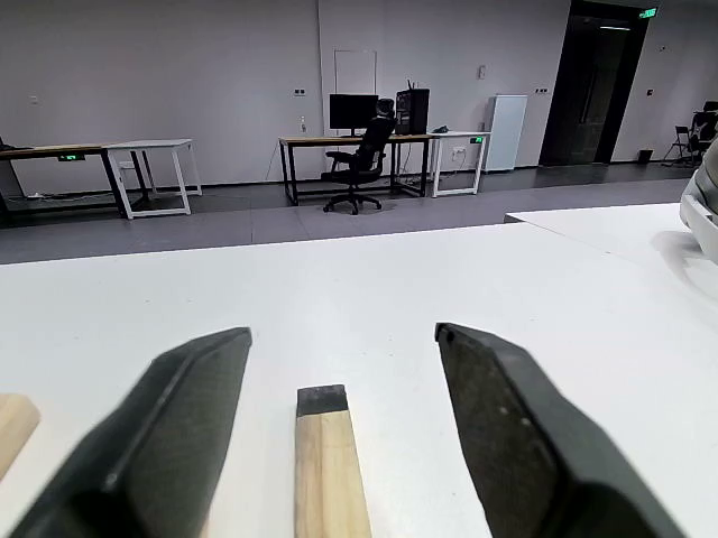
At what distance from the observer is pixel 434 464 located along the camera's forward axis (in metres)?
0.15

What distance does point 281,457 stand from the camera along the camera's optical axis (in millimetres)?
152

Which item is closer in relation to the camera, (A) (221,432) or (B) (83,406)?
(A) (221,432)

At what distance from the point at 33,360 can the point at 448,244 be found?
0.37 meters

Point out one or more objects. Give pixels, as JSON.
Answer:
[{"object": "monitor", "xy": [350, 112]}, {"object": "swivel chair", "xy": [360, 157]}]

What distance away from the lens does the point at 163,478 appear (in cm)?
5.8

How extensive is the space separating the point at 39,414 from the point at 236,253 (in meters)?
0.22

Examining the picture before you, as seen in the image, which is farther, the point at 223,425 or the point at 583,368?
the point at 583,368

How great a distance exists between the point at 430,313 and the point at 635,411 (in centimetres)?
13.1

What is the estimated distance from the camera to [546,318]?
0.833 ft

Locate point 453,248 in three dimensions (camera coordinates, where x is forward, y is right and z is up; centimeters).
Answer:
(37.7, 11.1, 5.5)

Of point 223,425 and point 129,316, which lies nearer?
point 223,425

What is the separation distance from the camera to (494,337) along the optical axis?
0.08m

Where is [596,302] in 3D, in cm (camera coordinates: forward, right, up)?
(27.4, 19.5, -0.3)

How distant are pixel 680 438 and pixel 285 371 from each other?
0.21 metres

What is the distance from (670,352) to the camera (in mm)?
218

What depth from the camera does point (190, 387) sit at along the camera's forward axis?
6.6cm

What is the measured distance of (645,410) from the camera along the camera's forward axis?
0.586 feet
